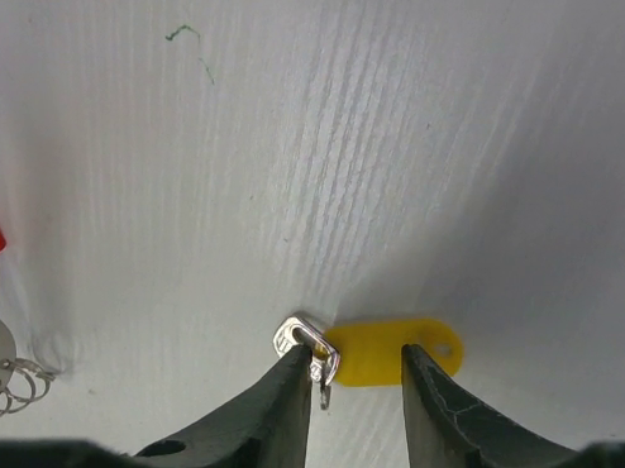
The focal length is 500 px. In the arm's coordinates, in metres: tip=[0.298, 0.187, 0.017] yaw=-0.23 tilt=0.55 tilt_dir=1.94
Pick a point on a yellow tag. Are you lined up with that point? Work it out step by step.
Yellow tag: pixel (370, 347)
Going straight down, the gripper lands at: (365, 340)
Error right in the picture ≈ 0.002 m
Error up in the picture ≈ -0.001 m
Picture right, in the arm's axes = (cos(yaw), sin(yaw)) = (cos(-0.23), sin(-0.23)) = (0.974, -0.228)
Picture up, in the arm's axes = (-sin(yaw), cos(yaw)) = (0.228, 0.974)
Move = error right · picture right + error up · picture up = 0.002 · (0.974, -0.228) + (-0.001) · (0.228, 0.974) = (0.002, -0.001) m
New position = tip + move = (0.298, 0.187) + (0.002, -0.001) = (0.300, 0.186) m
Length of the move = √(0.002² + (-0.001)²) = 0.002 m
Lined up (within 0.02 m)? 0.002 < 0.02, so yes
